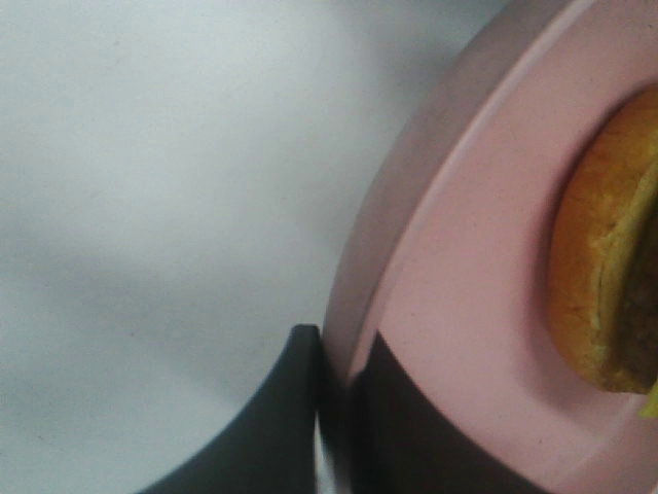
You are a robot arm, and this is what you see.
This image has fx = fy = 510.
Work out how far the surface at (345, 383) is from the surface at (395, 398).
11 millimetres
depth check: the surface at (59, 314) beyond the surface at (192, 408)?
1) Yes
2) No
2
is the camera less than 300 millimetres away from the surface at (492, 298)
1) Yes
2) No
1
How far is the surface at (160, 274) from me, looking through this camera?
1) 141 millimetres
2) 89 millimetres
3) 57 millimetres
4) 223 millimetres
4
